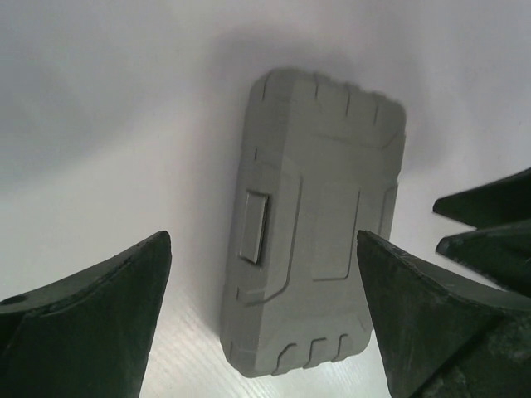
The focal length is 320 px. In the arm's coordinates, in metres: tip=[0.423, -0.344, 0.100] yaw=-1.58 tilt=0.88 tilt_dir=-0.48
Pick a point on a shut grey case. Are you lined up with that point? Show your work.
Shut grey case: pixel (319, 207)
Going straight down, the gripper lands at: (206, 214)
Offset right in the picture ≈ 0.060 m
Offset up in the picture ≈ 0.007 m
Picture right, in the arm's axes = (cos(yaw), sin(yaw)) = (cos(-1.58), sin(-1.58)) = (-0.009, -1.000)
Picture up, in the arm's axes = (-sin(yaw), cos(yaw)) = (1.000, -0.009)
Move = offset right · picture right + offset up · picture up = 0.060 · (-0.009, -1.000) + 0.007 · (1.000, -0.009) = (0.006, -0.060) m
Target = tip + move = (0.423, -0.344) + (0.006, -0.060) = (0.429, -0.404) m
Distance to move = √(0.006² + (-0.060)²) = 0.060 m
Lined up (within 0.02 m)? 0.060 ≥ 0.02, so no
